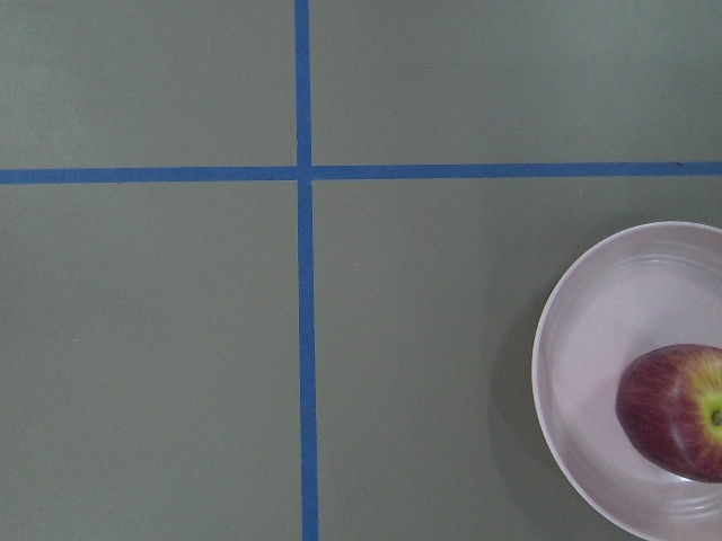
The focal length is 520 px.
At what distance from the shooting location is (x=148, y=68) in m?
0.374

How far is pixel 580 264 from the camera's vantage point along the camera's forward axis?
339 mm

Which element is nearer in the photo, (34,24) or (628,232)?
(628,232)

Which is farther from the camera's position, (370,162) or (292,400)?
(370,162)

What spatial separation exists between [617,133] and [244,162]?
271 mm

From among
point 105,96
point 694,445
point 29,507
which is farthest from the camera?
point 105,96

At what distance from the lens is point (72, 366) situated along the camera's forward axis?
344mm

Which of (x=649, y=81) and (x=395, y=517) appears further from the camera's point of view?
(x=649, y=81)

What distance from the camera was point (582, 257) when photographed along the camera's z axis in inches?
13.29

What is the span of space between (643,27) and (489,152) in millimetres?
159

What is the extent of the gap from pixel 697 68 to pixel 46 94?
0.477 metres

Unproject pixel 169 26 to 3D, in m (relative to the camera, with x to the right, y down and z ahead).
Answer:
(-0.139, -0.179, 0.379)

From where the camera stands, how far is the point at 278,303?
35.5 centimetres

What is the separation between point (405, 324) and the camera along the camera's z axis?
14.06 inches

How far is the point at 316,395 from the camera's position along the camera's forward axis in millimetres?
348

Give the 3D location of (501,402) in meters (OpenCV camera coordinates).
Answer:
(0.094, 0.088, 0.352)

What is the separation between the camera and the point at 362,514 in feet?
1.112

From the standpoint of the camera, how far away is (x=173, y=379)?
34.6 centimetres

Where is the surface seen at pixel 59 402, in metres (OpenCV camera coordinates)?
(-0.197, 0.085, 0.340)

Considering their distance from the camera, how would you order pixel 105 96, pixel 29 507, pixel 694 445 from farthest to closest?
pixel 105 96 > pixel 29 507 > pixel 694 445

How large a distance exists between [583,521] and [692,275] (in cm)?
18.2

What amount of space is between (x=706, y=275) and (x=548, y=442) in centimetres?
16.4

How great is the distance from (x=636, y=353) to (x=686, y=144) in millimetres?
160
